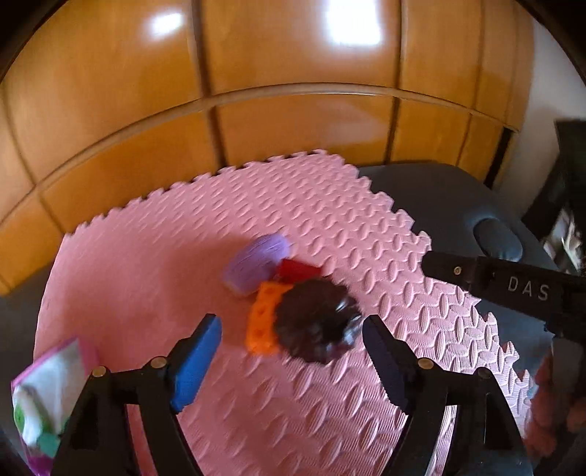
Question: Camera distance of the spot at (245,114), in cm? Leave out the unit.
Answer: 31.7

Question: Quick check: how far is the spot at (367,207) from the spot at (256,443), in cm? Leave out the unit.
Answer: 29.8

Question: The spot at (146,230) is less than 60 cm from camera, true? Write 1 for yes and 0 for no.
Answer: 1

